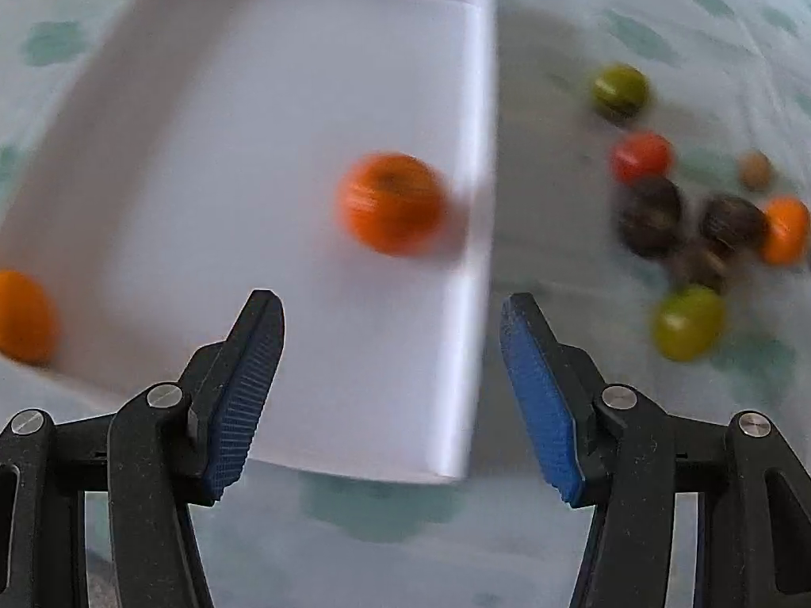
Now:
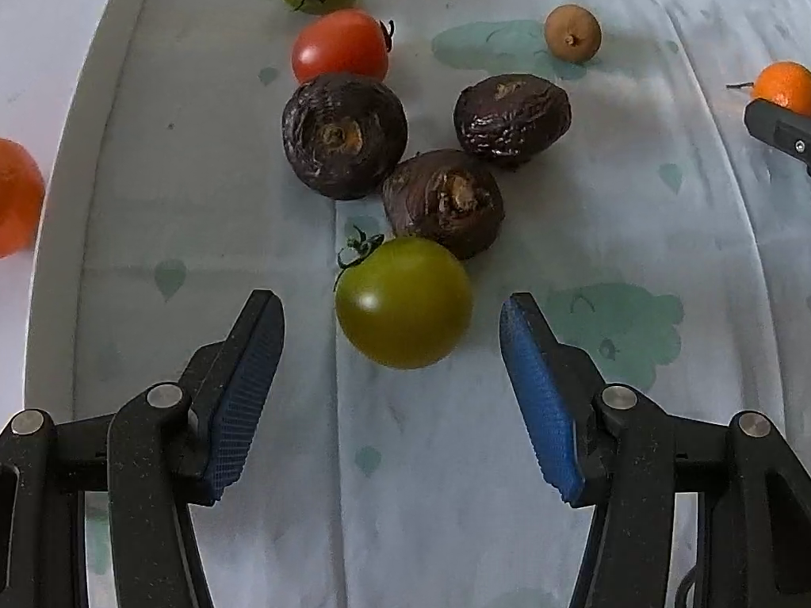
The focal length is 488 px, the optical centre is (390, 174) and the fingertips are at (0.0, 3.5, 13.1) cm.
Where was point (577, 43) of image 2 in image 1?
[759, 179]
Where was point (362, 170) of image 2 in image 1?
[664, 242]
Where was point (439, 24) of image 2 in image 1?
[680, 147]
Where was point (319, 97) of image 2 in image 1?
[649, 191]
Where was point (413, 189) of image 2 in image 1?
[690, 260]
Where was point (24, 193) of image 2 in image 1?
[442, 211]
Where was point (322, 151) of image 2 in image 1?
[648, 226]
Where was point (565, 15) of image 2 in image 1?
[752, 158]
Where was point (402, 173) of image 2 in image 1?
[682, 248]
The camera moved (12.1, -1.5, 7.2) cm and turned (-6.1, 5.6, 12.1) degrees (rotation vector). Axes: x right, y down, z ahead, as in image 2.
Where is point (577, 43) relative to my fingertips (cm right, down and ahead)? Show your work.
In image 1: (759, 179)
Lens distortion: too large to triangulate
Estimated depth ≈ 18.0 cm
Right of the camera ≈ 7.5 cm
Down from the camera ≈ -5.2 cm
From the fingertips = (right, down, depth) - fingertips = (7.5, -5.2, 18.0) - (0.0, 3.5, 13.1) = (7.5, -8.7, 4.9) cm
Would closing now pinch that exact spot? no
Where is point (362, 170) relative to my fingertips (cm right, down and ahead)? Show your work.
In image 1: (664, 242)
Lens distortion: too large to triangulate
Estimated depth ≈ 14.7 cm
Right of the camera = (x - centre x) × depth / focal length = (362 - 390) × 14.7 / 488 = -0.8 cm
Down from the camera = (y - centre y) × depth / focal length = (170 - 174) × 14.7 / 488 = -0.1 cm
From the fingertips = (right, down, depth) - fingertips = (-0.8, -0.1, 14.7) - (0.0, 3.5, 13.1) = (-0.8, -3.6, 1.6) cm
Would closing now pinch that exact spot? no
